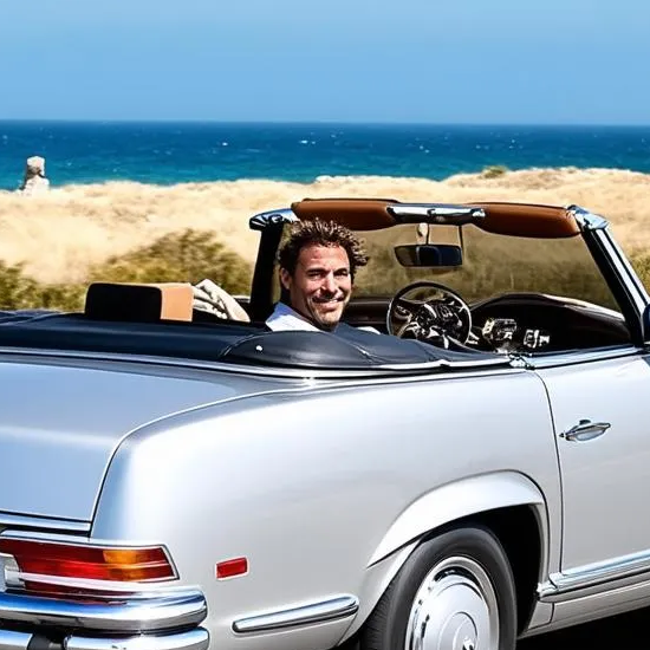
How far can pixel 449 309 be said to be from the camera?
6.97m

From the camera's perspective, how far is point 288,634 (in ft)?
16.5

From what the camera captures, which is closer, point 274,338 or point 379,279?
point 274,338

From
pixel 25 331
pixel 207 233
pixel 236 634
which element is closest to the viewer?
pixel 236 634

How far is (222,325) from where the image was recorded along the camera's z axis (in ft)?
19.0

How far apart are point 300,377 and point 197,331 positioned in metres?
0.48

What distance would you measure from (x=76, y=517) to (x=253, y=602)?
489 millimetres

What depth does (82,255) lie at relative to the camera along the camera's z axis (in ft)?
81.4

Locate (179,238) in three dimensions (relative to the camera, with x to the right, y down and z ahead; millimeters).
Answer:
(-1596, -949, 22584)

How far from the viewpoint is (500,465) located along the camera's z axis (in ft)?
18.5

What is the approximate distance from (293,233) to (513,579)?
1350 millimetres

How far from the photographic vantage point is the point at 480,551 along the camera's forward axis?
562 cm

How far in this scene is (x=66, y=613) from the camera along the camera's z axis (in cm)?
469

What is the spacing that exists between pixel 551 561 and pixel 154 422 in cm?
151

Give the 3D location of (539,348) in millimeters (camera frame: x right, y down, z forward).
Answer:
(708, 76, 6824)

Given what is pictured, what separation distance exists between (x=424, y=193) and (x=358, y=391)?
124 ft

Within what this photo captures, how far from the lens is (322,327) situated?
635 centimetres

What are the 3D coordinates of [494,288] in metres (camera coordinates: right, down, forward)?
(0.57, -0.12, 6.99)

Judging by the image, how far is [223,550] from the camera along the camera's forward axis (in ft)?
15.9

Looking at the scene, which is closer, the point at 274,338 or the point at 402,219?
the point at 274,338

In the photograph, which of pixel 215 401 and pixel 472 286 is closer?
pixel 215 401

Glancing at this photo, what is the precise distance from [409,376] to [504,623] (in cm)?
79

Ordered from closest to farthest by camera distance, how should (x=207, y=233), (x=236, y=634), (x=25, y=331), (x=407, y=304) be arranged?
(x=236, y=634) < (x=25, y=331) < (x=407, y=304) < (x=207, y=233)
